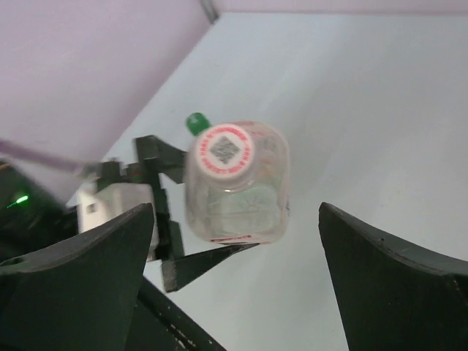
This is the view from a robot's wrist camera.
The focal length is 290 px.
Prompt: In a depth map where nearer surfaces are rendered brighter, which of the green cap @ (x=197, y=122) or the white bottle cap @ (x=224, y=148) would appear darker?
Response: The green cap.

Prompt: If someone said the white bottle cap @ (x=224, y=148) is nearer the camera than the green cap @ (x=197, y=122), would they be right or wrong?
Response: Right.

